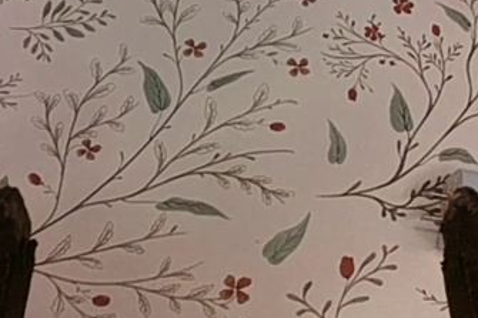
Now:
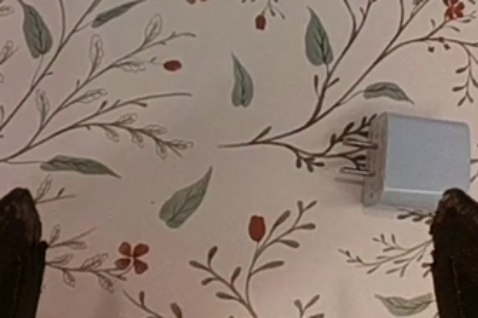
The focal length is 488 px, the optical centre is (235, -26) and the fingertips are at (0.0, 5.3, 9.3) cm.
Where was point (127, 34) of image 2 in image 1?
[238, 99]
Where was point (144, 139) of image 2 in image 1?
[252, 187]
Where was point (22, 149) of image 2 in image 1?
[139, 189]
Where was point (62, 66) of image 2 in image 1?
[179, 121]
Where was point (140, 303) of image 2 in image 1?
out of view
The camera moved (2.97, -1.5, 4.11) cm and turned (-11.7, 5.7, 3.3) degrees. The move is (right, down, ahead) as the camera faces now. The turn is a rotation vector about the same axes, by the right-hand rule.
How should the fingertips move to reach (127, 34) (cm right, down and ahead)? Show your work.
In image 1: (238, 99)
Lens distortion: small
With the camera's turn undone = (238, 99) rotated by (11.7, -5.7, -3.3) degrees = (194, -2)
Shift in x = 194 - 127 = 67 px
Pixels from centre = 194 - 235 = -41 px
Depth = (focal length * move right - pixels from centre * move ahead) / shift = (488 * 2.97 - (-41) * 4.11) / 67 = (1449.36 - (-168.51)) / 67 = 1617.87 / 67 = 24.1 cm
Right of the camera: about -5.5 cm
Down from the camera: about 3.1 cm
From the fingertips = (right, down, depth) - fingertips = (-5.5, 3.1, 24.1) - (0.0, 5.3, 9.3) = (-5.5, -2.2, 14.8) cm
Between the fingers? no
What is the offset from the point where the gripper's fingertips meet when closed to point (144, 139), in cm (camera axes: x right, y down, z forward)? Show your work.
In image 1: (252, 187)
Lens distortion: too large to triangulate
Depth: about 20.6 cm
Right of the camera: about -4.0 cm
Down from the camera: about 7.3 cm
From the fingertips = (right, down, depth) - fingertips = (-4.0, 7.3, 20.6) - (0.0, 5.3, 9.3) = (-4.0, 2.0, 11.3) cm
Between the fingers? no
